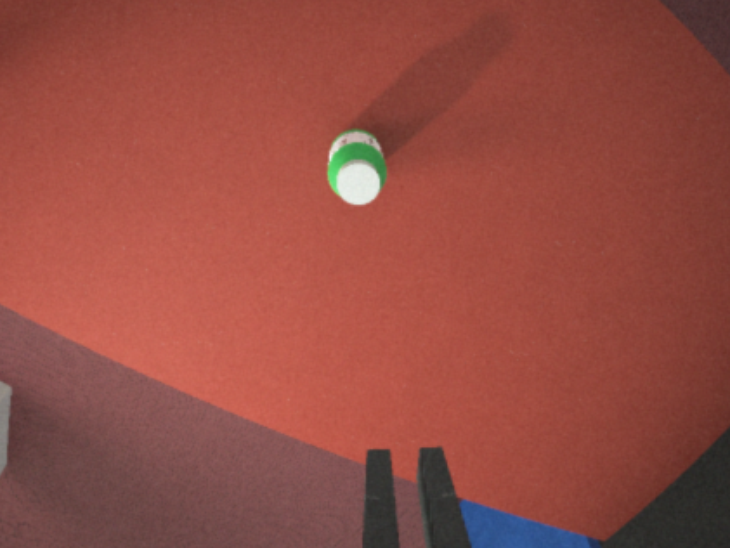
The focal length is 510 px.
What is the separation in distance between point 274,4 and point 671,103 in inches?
14.91

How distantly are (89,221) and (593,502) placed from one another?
2.542ft

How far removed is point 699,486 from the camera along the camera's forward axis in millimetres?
622

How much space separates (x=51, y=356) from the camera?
1.360 m

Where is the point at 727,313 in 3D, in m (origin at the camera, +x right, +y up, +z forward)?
(0.457, -0.038, 0.534)

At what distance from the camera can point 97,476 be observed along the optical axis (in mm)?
1594

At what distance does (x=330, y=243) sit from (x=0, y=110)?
362 mm

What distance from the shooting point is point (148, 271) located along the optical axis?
486 millimetres

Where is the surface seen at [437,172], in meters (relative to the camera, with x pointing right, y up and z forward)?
(0.066, 0.092, 0.456)

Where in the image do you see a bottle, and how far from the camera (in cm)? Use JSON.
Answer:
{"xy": [356, 167], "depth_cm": 35.0}

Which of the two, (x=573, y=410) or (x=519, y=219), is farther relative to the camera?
(x=573, y=410)

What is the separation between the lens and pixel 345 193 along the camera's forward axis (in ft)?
1.174

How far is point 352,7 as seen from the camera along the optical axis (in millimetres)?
390

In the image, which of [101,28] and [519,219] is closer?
[101,28]

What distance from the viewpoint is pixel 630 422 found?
0.604 m

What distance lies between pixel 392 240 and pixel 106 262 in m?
0.290

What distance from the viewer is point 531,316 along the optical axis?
0.525 meters
